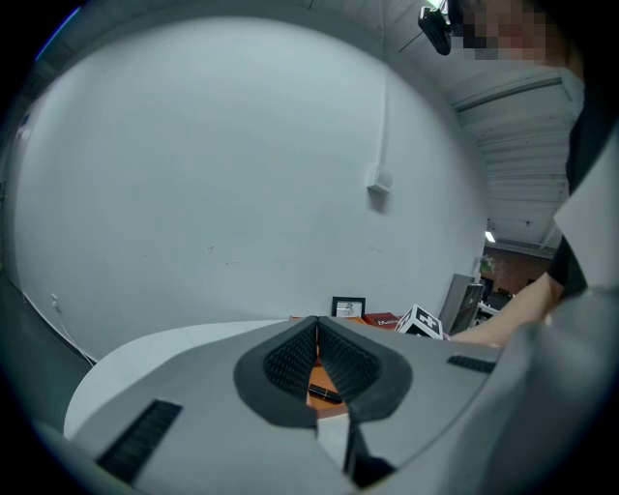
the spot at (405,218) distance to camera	23.6 inches
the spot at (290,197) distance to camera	17.3 inches
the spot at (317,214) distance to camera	18.7 inches
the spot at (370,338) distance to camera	2.7 inches
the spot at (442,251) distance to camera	29.8 inches
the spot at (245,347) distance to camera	2.5 inches
